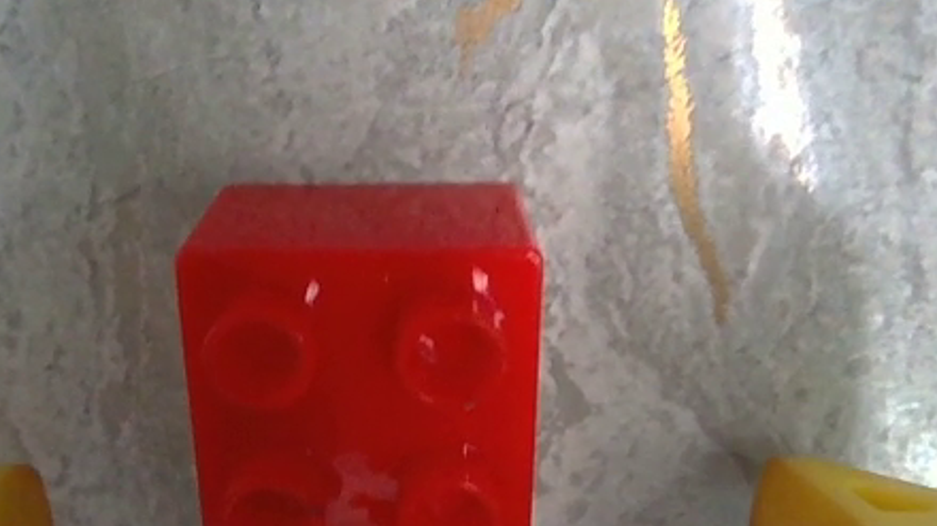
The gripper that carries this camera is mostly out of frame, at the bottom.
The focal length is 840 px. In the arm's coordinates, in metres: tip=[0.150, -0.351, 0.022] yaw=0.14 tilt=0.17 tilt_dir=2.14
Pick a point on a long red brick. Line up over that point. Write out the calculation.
Long red brick: pixel (358, 433)
Spot straight below the gripper: (396, 513)
Offset right in the picture ≈ -0.002 m
Offset up in the picture ≈ 0.020 m
Picture right, in the arm's axes = (cos(yaw), sin(yaw)) = (cos(0.14), sin(0.14)) = (0.990, 0.140)
Picture up, in the arm's axes = (-sin(yaw), cos(yaw)) = (-0.140, 0.990)
Move = offset right × picture right + offset up × picture up = -0.002 × (0.990, 0.140) + 0.020 × (-0.140, 0.990) = (-0.005, 0.020) m
New position = tip + move = (0.150, -0.351) + (-0.005, 0.020) = (0.145, -0.331) m
Distance to move = √((-0.005)² + 0.020²) = 0.021 m
Lined up before moving (within 0.02 m)? 0.021 ≥ 0.02, so no
